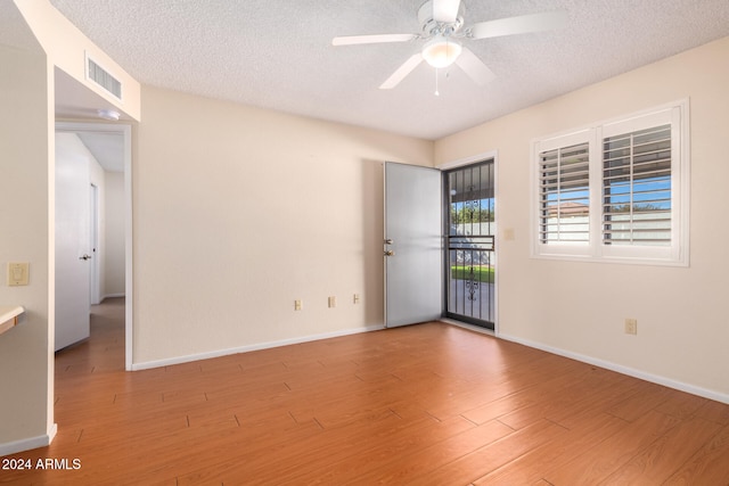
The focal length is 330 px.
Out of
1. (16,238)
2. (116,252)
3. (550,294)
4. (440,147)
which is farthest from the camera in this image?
(116,252)

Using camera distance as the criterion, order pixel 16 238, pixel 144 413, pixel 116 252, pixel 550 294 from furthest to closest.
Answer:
1. pixel 116 252
2. pixel 550 294
3. pixel 144 413
4. pixel 16 238

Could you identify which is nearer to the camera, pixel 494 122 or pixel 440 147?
pixel 494 122

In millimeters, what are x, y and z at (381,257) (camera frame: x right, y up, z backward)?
(213, -191, -4223)

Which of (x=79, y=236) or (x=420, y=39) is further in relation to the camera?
(x=79, y=236)

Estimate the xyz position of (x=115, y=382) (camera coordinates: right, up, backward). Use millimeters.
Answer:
(-1985, -1117, -2607)

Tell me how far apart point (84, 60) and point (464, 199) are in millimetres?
4005

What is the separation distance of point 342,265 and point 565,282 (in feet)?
7.70

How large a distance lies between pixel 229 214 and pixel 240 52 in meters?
1.47

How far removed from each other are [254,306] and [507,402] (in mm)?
2445

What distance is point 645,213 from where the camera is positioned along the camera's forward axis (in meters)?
2.64

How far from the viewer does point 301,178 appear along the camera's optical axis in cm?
365

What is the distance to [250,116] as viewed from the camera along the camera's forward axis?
336 centimetres

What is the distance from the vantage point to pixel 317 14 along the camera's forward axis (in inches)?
78.4

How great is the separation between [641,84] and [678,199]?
982mm

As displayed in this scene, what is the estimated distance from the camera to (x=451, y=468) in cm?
163

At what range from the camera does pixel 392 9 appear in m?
1.94

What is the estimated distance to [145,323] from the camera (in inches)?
114

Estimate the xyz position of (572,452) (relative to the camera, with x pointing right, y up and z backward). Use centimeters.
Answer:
(112, -112, -175)

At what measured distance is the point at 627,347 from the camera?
2748 mm

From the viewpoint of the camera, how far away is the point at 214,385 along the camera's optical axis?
2576mm

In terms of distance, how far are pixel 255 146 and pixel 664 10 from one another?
3.28 metres
